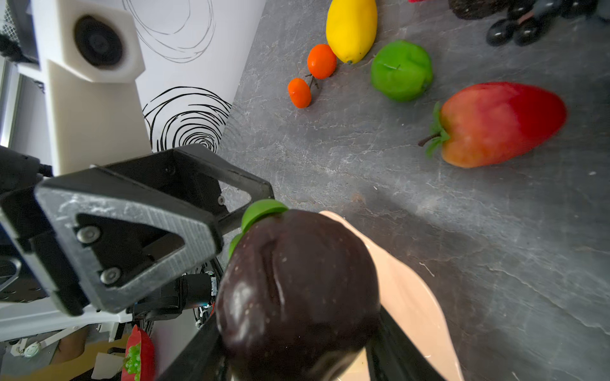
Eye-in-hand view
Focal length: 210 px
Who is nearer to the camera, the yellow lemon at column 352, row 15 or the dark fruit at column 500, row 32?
dark fruit

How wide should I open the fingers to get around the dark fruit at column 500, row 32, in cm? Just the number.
1.8

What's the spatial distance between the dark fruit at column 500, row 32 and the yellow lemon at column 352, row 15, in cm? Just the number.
14.4

